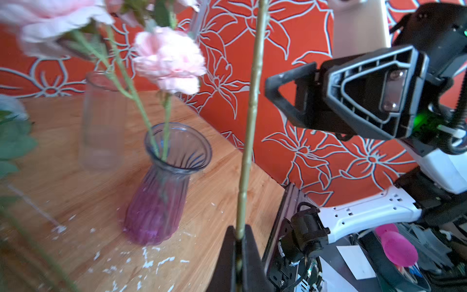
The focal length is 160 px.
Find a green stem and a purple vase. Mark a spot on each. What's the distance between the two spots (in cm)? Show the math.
Green stem: pixel (130, 85), depth ~ 18.9 cm
Purple vase: pixel (154, 211), depth ~ 28.0 cm
Difference in the image plane ~ 17.3 cm
Depth difference = 28.0 - 18.9 = 9.1 cm
Total distance = sqrt(difference in the image plane**2 + depth difference**2) = sqrt(17.3**2 + 9.1**2) = 19.5 cm
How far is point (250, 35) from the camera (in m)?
0.646
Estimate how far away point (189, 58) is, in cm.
17.6
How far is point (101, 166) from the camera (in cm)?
37.5
